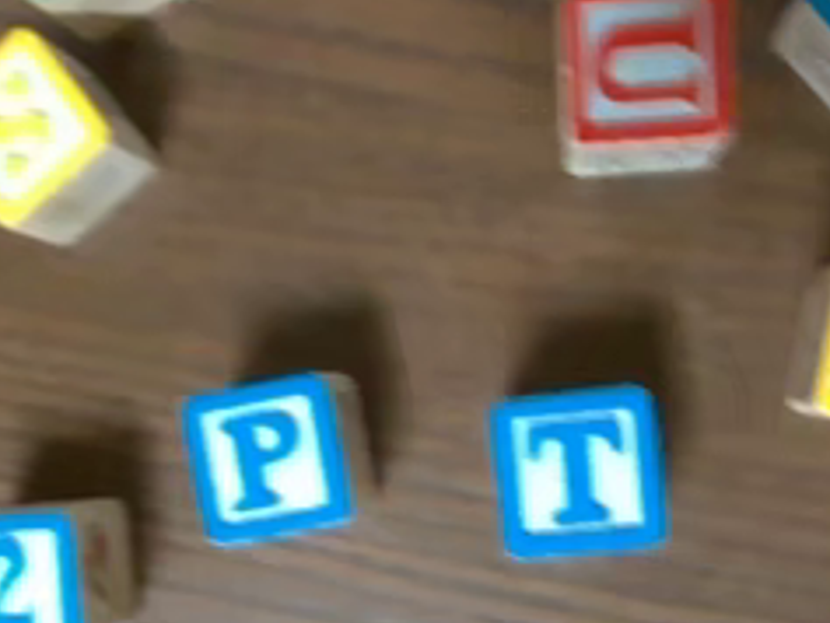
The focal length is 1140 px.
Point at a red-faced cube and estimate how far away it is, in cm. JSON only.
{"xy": [646, 92], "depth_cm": 20.9}
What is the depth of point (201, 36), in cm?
25.3
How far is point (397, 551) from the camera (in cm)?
25.2
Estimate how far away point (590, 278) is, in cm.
24.2
